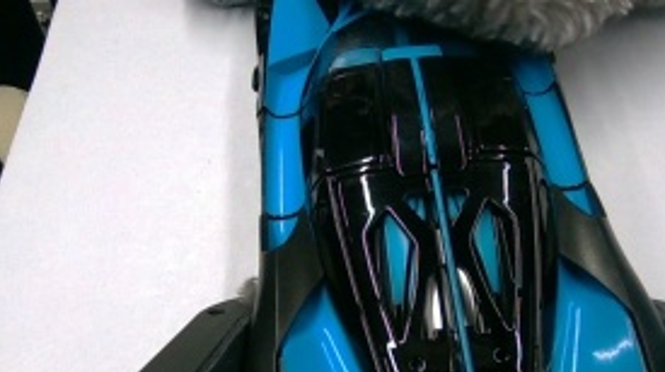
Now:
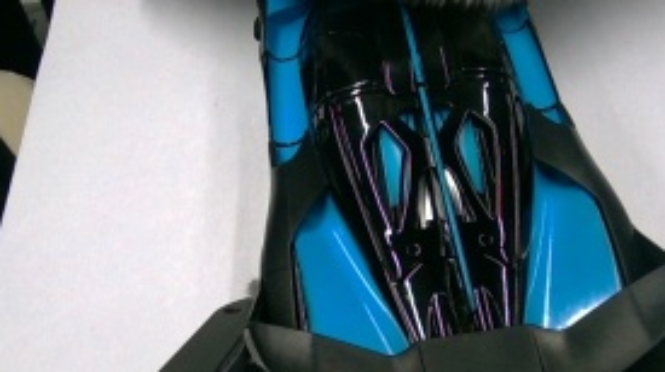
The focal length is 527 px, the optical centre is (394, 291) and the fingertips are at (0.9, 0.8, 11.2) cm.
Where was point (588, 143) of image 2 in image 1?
[622, 240]
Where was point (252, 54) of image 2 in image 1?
[249, 106]
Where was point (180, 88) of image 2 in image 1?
[172, 137]
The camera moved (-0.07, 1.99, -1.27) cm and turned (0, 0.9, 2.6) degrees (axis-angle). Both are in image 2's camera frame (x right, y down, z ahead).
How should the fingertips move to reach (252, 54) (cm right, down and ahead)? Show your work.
In image 1: (249, 106)
Lens distortion: small
Corrected for the turn = (249, 106) rotated by (0, -0.9, -2.6) degrees = (232, 112)
Shift in y = 112 − 54 = 58 px
Pixels from centre = 112 − 291 = -179 px
Depth = (focal length × move down − pixels from centre × move ahead) / shift = (527 × 1.99 − (-179) × (-1.27)) / 58 = (1048.73 − 227.33) / 58 = 821.4 / 58 = 14.2 cm
Right of the camera = (x − centre x) × depth / focal length = (252 − 394) × 14.2 / 527 = -3.8 cm
Down from the camera = (y − centre y) × depth / focal length = (54 − 291) × 14.2 / 527 = -6.4 cm
Offset = (right, down, depth) − fingertips = (-3.8, -6.4, 14.2) − (0.9, 0.8, 11.2) = (-4.7, -7.2, 3.0) cm
Between the fingers? no
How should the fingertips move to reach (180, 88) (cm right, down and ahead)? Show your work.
In image 1: (172, 137)
Lens distortion: small
Corrected for the turn = (172, 137) rotated by (0, -0.9, -2.6) degrees = (155, 146)
Shift in y = 146 − 88 = 58 px
Pixels from centre = 146 − 291 = -145 px
Depth = (focal length × move down − pixels from centre × move ahead) / shift = (527 × 1.99 − (-145) × (-1.27)) / 58 = (1048.73 − 184.15) / 58 = 864.58 / 58 = 14.9 cm
Right of the camera = (x − centre x) × depth / focal length = (180 − 394) × 14.9 / 527 = -6.1 cm
Down from the camera = (y − centre y) × depth / focal length = (88 − 291) × 14.9 / 527 = -5.7 cm
Offset = (right, down, depth) − fingertips = (-6.1, -5.7, 14.9) − (0.9, 0.8, 11.2) = (-7.0, -6.5, 3.7) cm
Between the fingers? no
